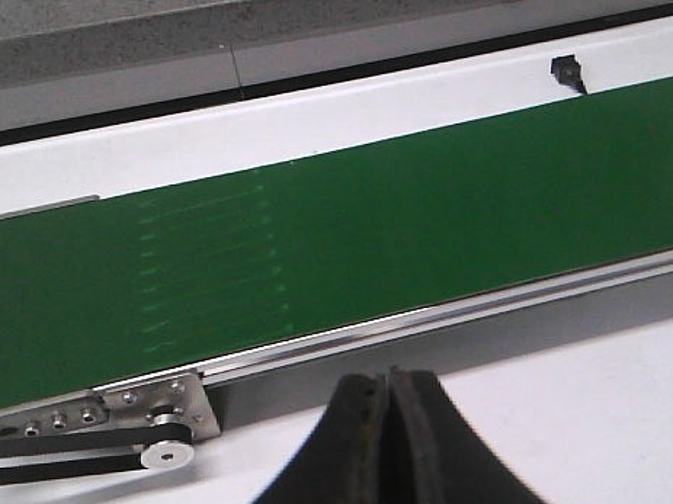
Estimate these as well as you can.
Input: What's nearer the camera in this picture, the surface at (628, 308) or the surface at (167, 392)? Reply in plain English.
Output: Pretty sure it's the surface at (167, 392).
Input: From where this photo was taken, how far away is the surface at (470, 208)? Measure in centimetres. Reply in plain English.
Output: Around 43.5cm.
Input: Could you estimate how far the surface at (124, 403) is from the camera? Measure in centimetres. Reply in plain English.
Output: Depth: 38.5cm.
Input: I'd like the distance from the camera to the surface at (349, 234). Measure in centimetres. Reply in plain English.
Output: 43.3cm, roughly.
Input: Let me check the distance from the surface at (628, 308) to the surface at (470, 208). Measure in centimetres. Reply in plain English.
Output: roughly 12.8cm
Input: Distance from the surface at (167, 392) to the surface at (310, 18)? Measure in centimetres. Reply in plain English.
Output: Around 35.9cm, point to point.
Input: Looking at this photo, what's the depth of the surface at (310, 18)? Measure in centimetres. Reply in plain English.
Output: Maybe 61.1cm.
